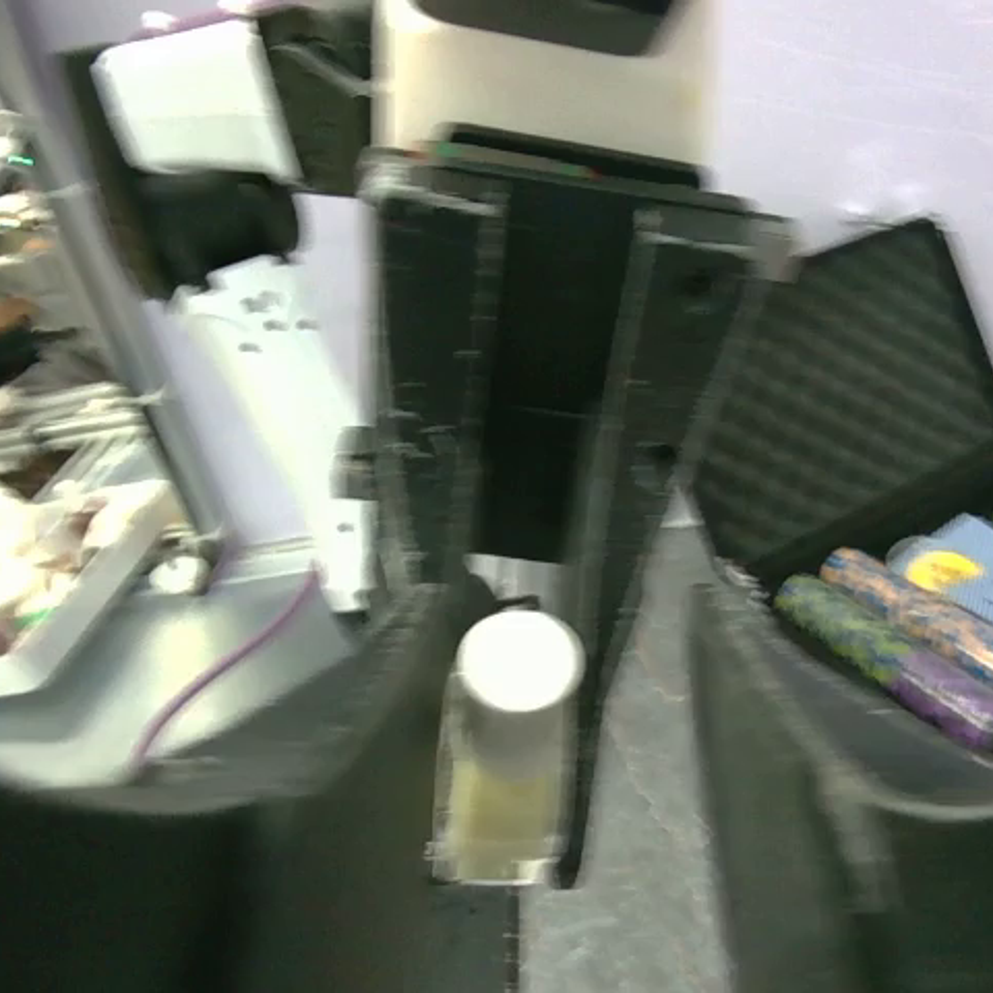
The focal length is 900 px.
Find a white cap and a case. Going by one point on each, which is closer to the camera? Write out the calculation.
White cap: at (522, 652), depth ≈ 12.6 cm
Case: at (867, 445), depth ≈ 69.8 cm
Comparison: 12.6 < 69.8
Closer to the camera: white cap
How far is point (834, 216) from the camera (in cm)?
72.6
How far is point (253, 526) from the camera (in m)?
0.853
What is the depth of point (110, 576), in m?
0.794
